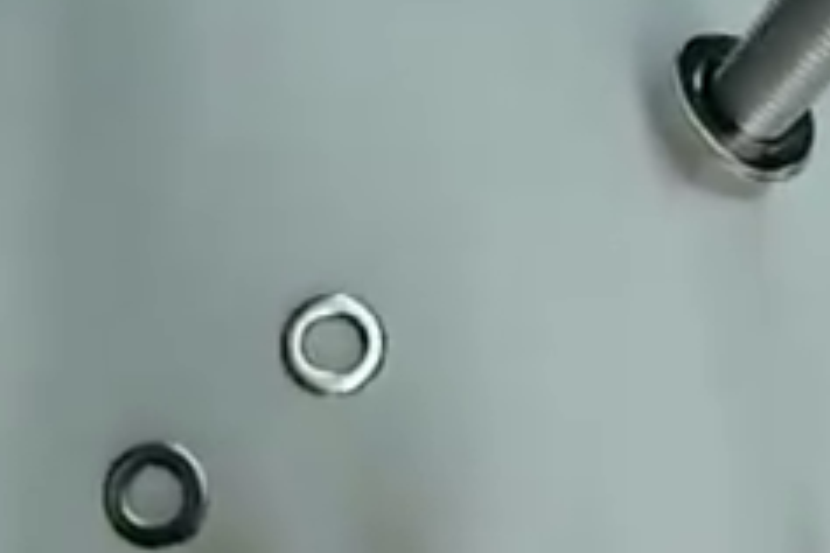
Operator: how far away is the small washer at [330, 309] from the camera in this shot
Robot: Approximately 13.3 cm.
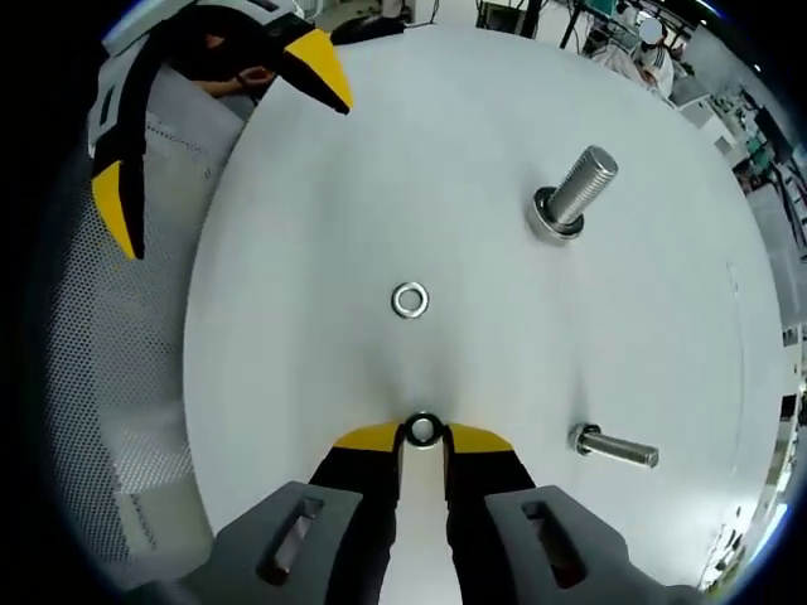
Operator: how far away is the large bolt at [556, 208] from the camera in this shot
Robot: Approximately 12.1 cm.
